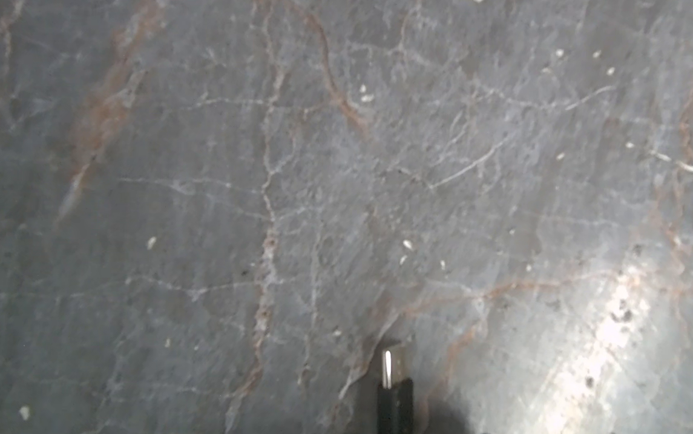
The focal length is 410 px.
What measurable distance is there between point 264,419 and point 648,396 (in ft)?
0.311

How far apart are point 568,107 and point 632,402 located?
71mm

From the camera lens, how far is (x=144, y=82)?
0.107 m

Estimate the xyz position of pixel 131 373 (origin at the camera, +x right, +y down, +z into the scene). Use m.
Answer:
(-0.050, 0.035, 0.104)

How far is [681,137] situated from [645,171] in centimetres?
1.3

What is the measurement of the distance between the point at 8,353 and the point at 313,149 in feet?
0.277

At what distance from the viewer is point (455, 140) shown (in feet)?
0.326

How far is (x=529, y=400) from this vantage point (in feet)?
0.312

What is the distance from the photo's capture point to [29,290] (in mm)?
107

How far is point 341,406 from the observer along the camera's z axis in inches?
3.90

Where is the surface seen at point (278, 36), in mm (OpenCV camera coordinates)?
(-16, -42, 105)

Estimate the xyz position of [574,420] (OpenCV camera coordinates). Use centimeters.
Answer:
(5.7, 4.7, 9.4)

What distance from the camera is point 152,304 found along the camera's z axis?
4.11 inches

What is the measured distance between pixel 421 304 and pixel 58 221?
8.9 centimetres

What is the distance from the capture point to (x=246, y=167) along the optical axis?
10.4 centimetres

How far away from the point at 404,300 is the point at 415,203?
0.023 meters

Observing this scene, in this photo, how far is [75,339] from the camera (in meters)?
0.106

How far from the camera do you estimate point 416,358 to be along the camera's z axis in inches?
3.87
